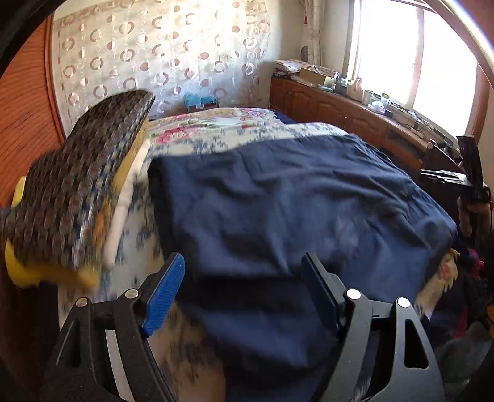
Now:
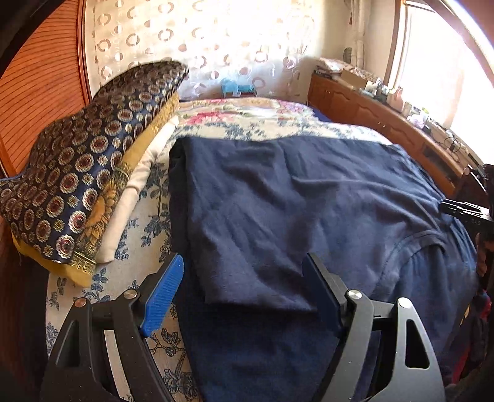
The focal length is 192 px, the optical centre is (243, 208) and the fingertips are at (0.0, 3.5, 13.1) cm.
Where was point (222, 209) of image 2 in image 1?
[196, 211]
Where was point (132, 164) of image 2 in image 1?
[120, 185]
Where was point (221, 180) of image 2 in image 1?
[193, 189]
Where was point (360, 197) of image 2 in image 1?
[311, 184]
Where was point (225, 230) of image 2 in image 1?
[201, 227]
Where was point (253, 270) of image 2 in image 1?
[227, 253]
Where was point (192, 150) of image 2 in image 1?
[165, 168]
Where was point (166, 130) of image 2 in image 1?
[142, 152]
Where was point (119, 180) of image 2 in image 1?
[112, 198]
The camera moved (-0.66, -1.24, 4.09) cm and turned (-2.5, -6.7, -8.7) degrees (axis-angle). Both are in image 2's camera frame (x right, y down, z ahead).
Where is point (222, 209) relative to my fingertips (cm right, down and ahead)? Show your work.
Same point in image 1: (196, 211)
Lens distortion: small
Corrected for the turn = (196, 211) rotated by (2.5, 6.7, 8.7) degrees = (220, 197)
Parallax in y = 197 − 209 = -12 px
Pixels from centre = 197 − 208 = -11 px
Depth = (focal length × move down − pixels from centre × move ahead) / parallax = (192 × (-1.24) − (-11) × 4.09) / (-12) = (-238.08 − (-44.99)) / (-12) = -193.09 / (-12) = 16.1 cm
Right of the camera = (x − centre x) × depth / focal length = (222 − 243) × 16.1 / 192 = -1.8 cm
Down from the camera = (y − centre y) × depth / focal length = (209 − 208) × 16.1 / 192 = 0.1 cm
From the fingertips = (right, down, depth) − fingertips = (-1.8, 0.1, 16.1) − (0.0, 3.5, 13.1) = (-1.8, -3.4, 3.0) cm
If I closed now, would that point be between the fingertips? no
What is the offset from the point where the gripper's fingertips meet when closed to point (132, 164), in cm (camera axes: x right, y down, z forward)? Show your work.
Same point in image 1: (120, 185)
Lens distortion: too large to triangulate
Depth by eye ≈ 15.4 cm
Right of the camera ≈ -10.3 cm
Down from the camera ≈ -4.1 cm
From the fingertips = (right, down, depth) − fingertips = (-10.3, -4.1, 15.4) − (0.0, 3.5, 13.1) = (-10.3, -7.6, 2.3) cm
If I closed now, would that point be between the fingertips? no
